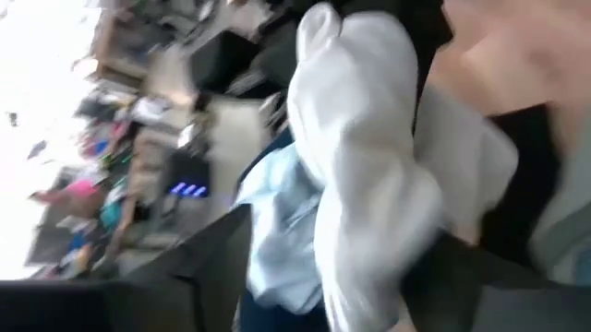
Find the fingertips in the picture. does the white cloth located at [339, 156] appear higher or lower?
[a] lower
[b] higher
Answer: b
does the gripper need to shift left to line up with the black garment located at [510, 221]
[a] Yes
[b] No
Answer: b
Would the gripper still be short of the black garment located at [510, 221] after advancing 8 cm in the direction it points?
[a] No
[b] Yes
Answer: b
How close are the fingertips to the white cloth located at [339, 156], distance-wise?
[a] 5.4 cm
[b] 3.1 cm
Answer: b
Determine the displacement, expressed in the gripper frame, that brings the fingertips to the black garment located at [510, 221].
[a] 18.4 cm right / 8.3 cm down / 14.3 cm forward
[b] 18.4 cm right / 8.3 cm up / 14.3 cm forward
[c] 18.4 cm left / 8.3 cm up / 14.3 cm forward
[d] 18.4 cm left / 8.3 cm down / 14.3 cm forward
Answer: a
